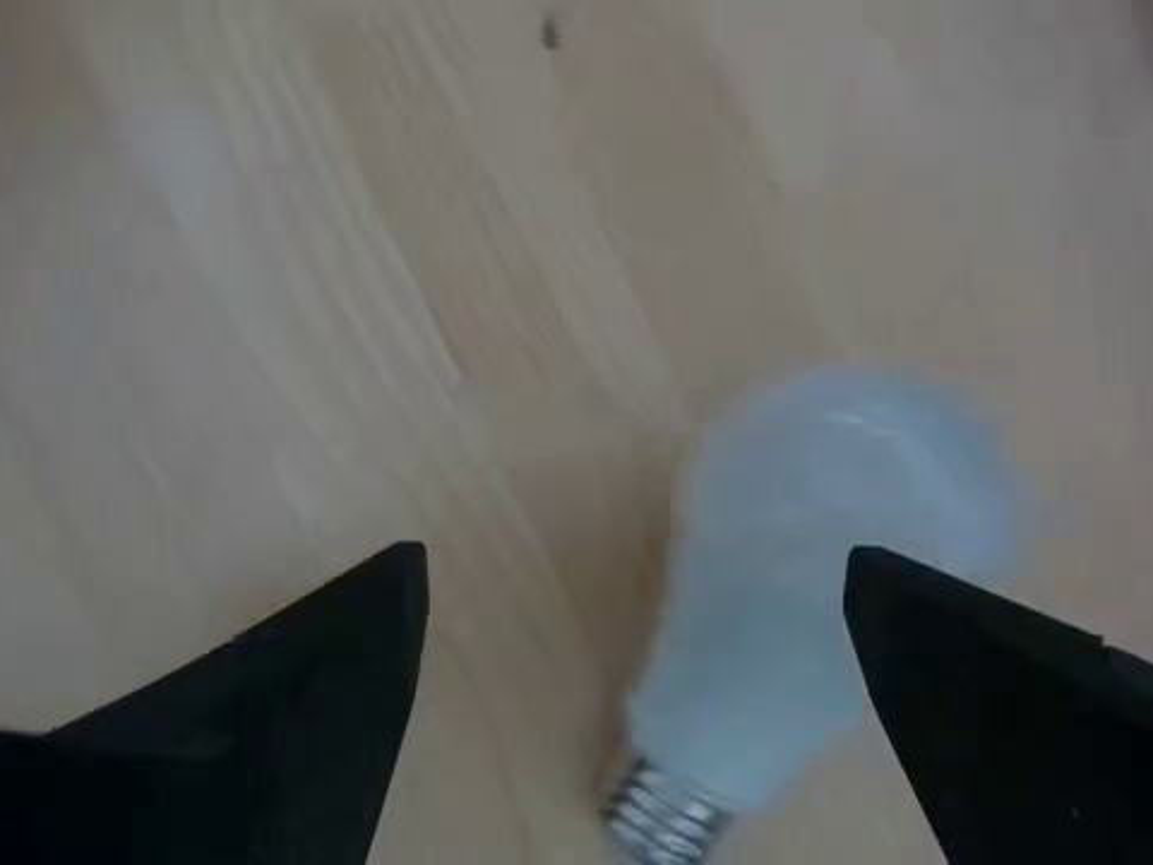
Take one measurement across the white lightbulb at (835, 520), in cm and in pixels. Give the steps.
Real span ≈ 10.3 cm
Edge pixels: (627, 739), (952, 398)
Span in pixels = √((952 − 627)² + (739 − 398)²) = 471 px
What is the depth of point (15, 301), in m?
0.15
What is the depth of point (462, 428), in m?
0.16
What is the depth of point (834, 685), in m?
0.14
